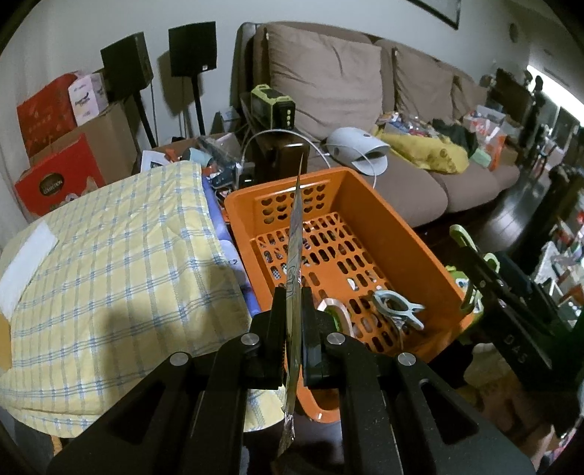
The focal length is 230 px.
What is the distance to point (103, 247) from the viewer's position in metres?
0.23

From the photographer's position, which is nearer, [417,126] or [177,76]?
[177,76]

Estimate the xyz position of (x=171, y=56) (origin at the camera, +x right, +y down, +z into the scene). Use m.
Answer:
(-0.470, -0.702, 0.586)

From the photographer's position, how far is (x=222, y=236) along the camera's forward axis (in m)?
0.27

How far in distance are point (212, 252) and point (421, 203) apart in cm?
68.0

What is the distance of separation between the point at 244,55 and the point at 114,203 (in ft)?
2.91

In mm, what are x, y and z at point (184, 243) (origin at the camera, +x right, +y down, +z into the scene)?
(-122, 7, 241)

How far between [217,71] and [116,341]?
1.10 meters

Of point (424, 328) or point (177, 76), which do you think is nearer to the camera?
point (424, 328)

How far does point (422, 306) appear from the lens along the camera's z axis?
28.1 cm

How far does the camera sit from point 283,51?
64.2cm

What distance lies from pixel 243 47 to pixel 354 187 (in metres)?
0.89

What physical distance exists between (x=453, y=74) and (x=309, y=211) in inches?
60.58

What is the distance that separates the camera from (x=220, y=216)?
30.5 cm

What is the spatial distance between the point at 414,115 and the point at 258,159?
3.050ft

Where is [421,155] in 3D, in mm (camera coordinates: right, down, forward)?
(504, -318, 748)

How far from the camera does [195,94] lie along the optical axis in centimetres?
76.0

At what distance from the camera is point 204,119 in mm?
957

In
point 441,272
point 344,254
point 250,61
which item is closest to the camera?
point 441,272

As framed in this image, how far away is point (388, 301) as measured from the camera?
1.006 feet

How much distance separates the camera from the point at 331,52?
0.69m

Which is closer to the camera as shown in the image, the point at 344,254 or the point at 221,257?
the point at 221,257

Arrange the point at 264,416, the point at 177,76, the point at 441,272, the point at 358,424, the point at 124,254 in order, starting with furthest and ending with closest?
1. the point at 177,76
2. the point at 441,272
3. the point at 124,254
4. the point at 264,416
5. the point at 358,424
